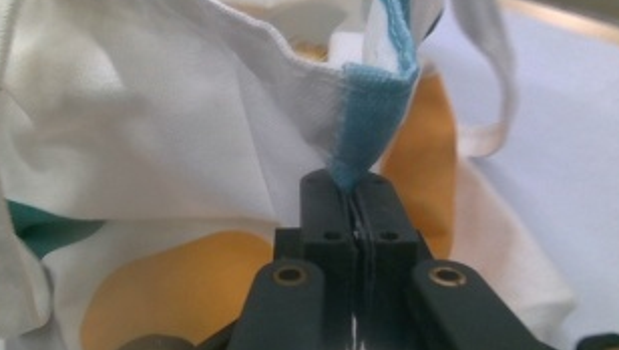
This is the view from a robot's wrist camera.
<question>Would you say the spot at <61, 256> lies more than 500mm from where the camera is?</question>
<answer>no</answer>
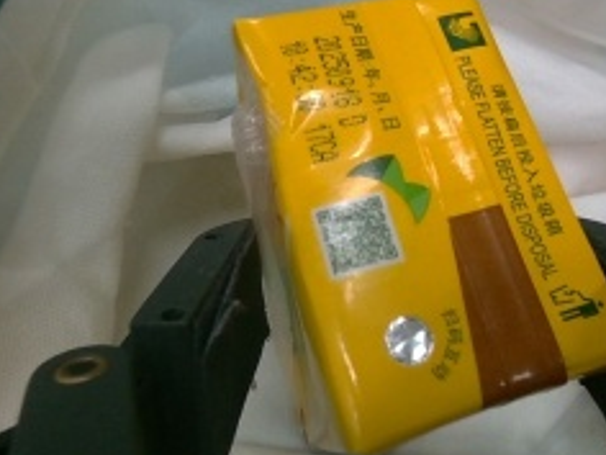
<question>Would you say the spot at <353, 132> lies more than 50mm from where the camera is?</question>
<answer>yes</answer>
